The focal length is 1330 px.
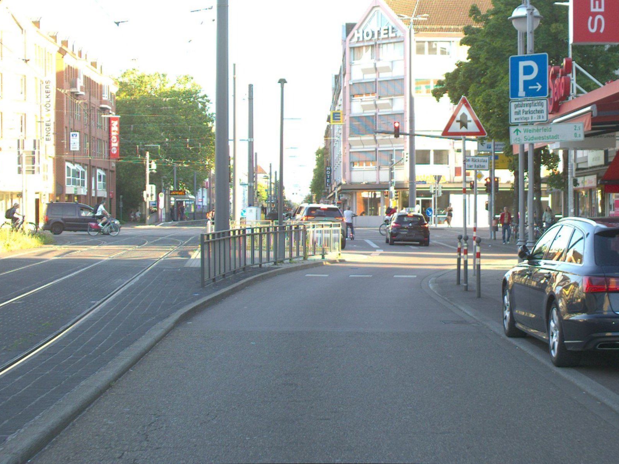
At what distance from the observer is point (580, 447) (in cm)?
872

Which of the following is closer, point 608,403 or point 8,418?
point 8,418

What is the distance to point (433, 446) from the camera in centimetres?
871

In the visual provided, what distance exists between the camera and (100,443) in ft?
28.7

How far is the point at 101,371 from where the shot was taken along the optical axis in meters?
11.9

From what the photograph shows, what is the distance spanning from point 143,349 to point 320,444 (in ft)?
16.8

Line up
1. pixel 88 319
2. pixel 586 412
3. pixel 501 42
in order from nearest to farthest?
pixel 586 412
pixel 88 319
pixel 501 42

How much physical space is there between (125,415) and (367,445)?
2077mm

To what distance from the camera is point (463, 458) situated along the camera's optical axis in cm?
840

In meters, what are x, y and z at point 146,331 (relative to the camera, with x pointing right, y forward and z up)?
(-1.91, 15.55, -1.16)

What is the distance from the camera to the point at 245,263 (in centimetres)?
2760

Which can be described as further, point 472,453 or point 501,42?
point 501,42

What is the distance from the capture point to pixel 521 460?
8.28m

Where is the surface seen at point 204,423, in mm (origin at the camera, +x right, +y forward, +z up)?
(-760, 9599, -1379)

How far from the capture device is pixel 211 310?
1984 cm

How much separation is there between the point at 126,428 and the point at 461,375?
415 cm

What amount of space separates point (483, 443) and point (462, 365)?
4.42 m

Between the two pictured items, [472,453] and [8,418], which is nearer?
[472,453]

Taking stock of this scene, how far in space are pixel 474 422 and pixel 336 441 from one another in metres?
1.40

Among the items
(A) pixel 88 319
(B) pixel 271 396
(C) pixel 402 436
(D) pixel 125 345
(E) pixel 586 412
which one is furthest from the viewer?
(A) pixel 88 319

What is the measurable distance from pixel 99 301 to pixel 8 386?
9.67 meters

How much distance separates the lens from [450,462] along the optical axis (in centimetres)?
818

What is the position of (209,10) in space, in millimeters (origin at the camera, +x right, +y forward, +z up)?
(-2260, 30095, 4996)
